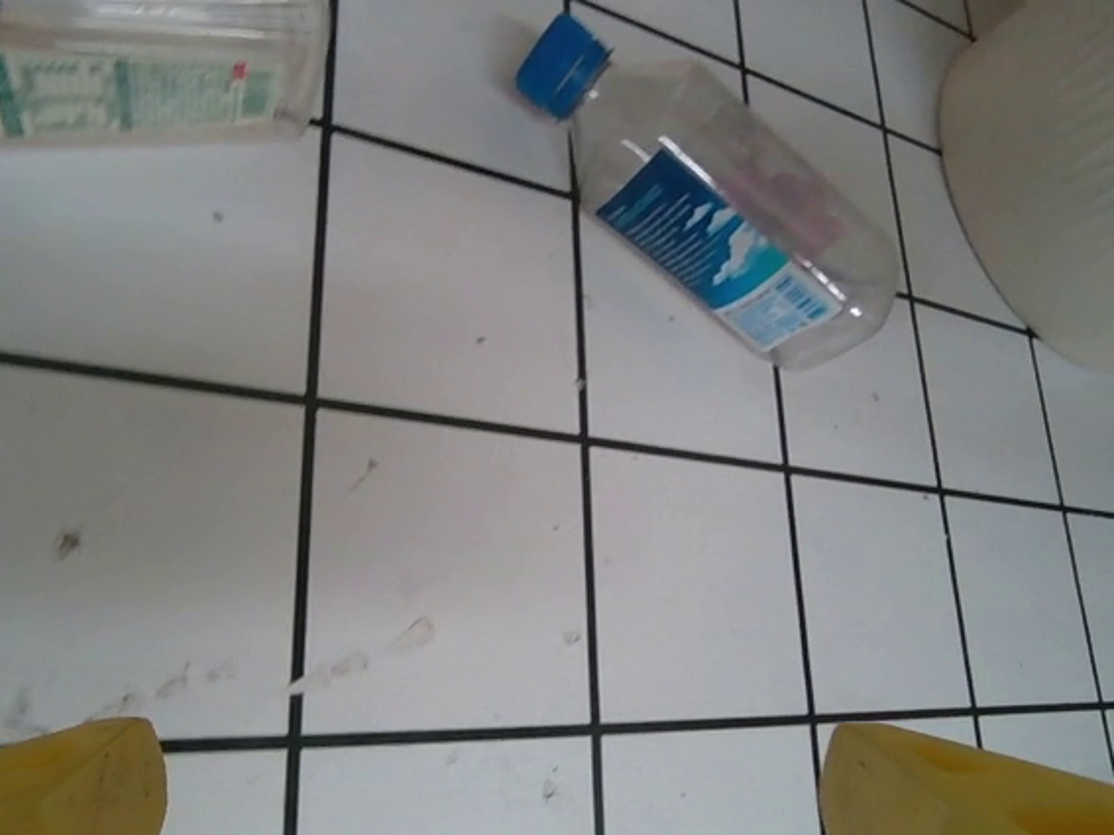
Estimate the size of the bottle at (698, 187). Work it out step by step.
True size ≈ 16.1 cm
Endpoints: (538, 40), (864, 340)
Size in pixels = sqrt((864 - 538)^2 + (340 - 40)^2) = 443 px
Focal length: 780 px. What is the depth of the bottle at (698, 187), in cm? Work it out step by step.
Depth = focal length * true size / size in pixels = 780 * 16.1 / 443 = 28.3 cm
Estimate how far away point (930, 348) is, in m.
0.39
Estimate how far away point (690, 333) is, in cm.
31.7
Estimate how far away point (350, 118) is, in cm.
27.0
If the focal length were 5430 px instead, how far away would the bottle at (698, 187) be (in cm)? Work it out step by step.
Depth = focal length * true size / size in pixels = 5430 * 16.1 / 443 = 197.3 cm
